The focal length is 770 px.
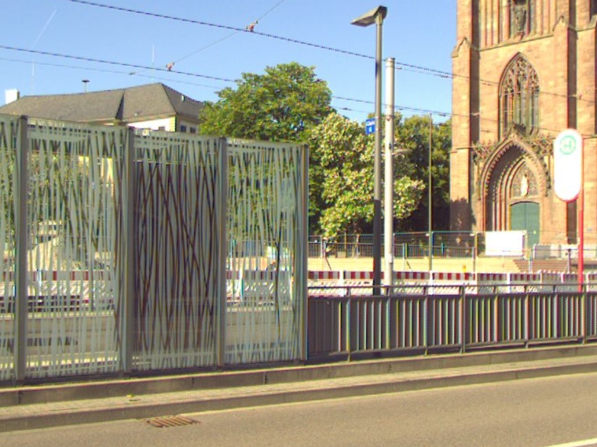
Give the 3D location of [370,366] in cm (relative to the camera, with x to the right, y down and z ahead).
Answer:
(91, 181, 1027)

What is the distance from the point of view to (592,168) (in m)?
69.1

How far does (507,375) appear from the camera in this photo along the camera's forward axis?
1065cm

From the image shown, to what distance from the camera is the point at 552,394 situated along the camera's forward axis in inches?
364

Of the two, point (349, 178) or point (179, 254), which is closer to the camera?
point (179, 254)

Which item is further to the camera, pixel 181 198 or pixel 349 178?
pixel 349 178

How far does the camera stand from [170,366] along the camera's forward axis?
8691 millimetres

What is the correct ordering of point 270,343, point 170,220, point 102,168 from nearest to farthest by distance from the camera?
point 102,168
point 170,220
point 270,343

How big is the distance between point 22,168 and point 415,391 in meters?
5.07

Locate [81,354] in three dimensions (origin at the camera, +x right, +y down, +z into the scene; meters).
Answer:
(-2.63, 1.53, 9.06)

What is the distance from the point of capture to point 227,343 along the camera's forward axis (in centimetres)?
1062

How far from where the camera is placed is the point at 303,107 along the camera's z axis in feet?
228

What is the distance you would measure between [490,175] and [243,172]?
68378mm

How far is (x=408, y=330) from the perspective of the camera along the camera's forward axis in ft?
35.8

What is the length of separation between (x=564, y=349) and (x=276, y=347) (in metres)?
5.22

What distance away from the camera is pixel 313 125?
6639 centimetres

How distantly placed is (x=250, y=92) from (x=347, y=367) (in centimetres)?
6130

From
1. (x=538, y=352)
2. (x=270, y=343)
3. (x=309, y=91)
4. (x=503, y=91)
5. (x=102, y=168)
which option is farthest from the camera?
(x=503, y=91)

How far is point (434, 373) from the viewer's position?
10.4 m

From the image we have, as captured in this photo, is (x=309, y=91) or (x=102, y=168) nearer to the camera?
(x=102, y=168)

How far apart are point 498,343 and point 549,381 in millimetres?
1754

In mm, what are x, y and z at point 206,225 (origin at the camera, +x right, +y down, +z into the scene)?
(-1111, 19, 9123)

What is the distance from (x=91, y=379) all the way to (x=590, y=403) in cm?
533
